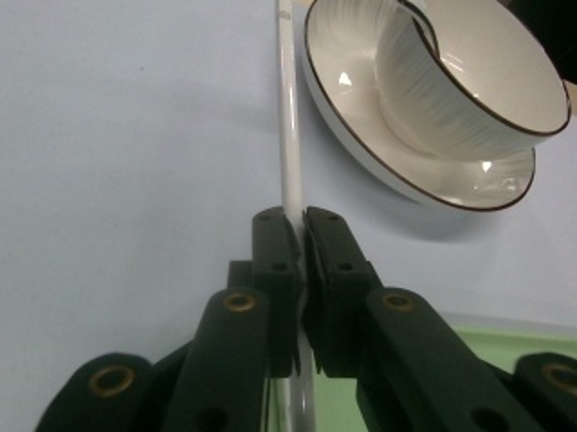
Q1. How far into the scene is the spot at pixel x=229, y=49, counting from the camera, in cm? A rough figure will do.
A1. 24 cm

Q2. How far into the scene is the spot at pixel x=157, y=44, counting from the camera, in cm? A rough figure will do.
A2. 21 cm

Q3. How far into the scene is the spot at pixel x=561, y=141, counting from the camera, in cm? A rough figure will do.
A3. 39 cm

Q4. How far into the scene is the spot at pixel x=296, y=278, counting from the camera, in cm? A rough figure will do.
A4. 8 cm

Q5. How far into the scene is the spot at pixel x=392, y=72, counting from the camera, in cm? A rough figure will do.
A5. 21 cm

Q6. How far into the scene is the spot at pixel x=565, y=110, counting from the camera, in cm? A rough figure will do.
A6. 23 cm

